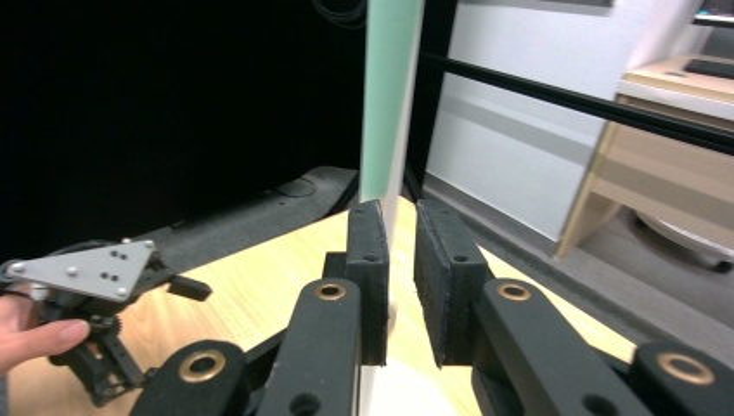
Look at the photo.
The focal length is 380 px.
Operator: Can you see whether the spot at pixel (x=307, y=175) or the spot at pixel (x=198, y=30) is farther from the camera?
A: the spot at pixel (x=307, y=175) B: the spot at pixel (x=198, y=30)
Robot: A: the spot at pixel (x=307, y=175)
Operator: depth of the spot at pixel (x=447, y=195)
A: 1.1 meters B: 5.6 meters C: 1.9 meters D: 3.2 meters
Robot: C: 1.9 meters
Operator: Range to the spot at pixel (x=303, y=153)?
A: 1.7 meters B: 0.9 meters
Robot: A: 1.7 meters
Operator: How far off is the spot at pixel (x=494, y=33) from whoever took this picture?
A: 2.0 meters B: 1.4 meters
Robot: B: 1.4 meters
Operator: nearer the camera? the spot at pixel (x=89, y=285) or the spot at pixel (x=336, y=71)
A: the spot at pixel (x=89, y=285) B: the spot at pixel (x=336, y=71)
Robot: A: the spot at pixel (x=89, y=285)
